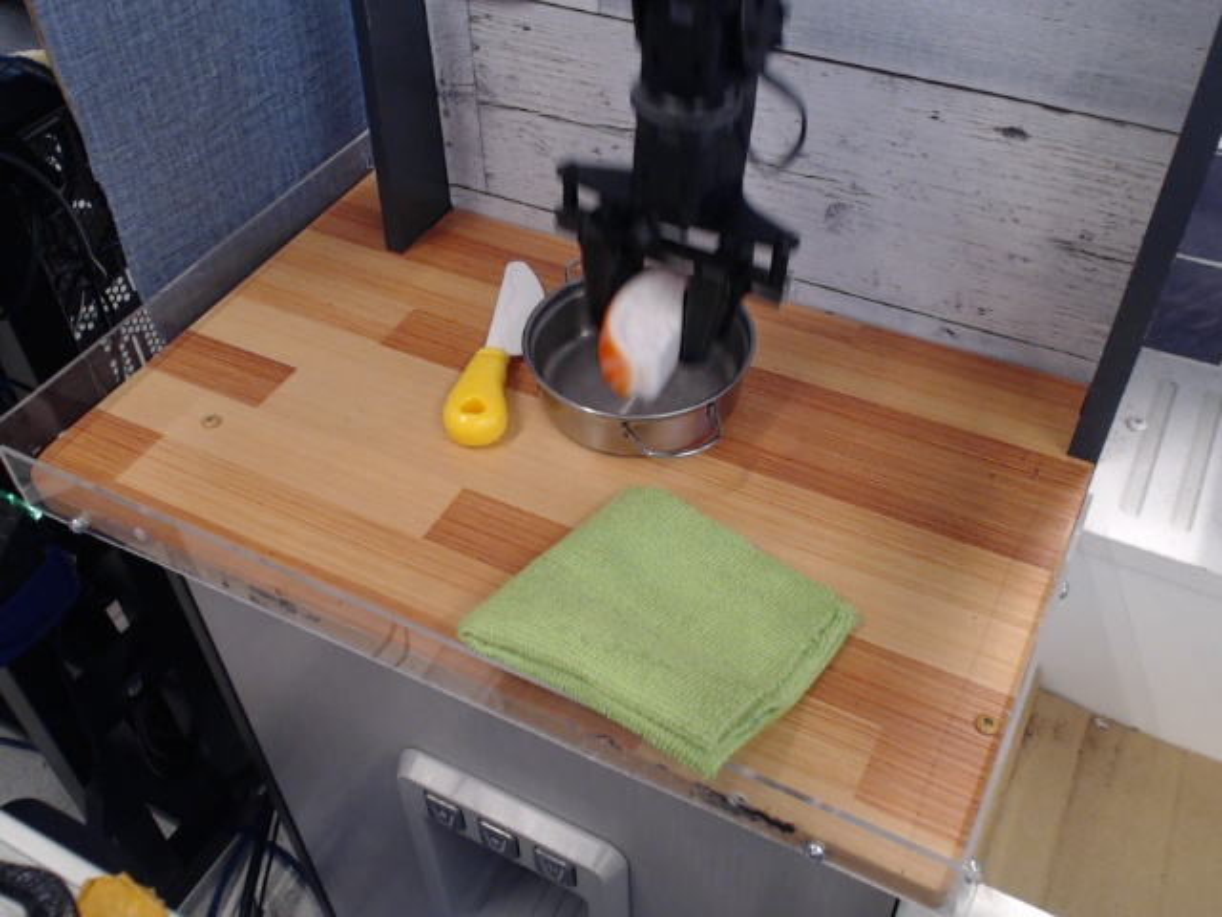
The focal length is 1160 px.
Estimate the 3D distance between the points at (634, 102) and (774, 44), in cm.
5.4
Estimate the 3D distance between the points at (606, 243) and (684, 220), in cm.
3.7
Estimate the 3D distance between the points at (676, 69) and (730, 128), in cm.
3.9
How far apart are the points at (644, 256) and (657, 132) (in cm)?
6.0
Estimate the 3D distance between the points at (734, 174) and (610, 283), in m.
0.066
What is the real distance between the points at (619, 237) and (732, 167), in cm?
5.2
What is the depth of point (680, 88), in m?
0.402
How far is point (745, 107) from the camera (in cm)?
43.5
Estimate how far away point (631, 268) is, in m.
0.488
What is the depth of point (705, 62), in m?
0.391
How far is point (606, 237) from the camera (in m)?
0.457
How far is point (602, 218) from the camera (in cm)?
45.9
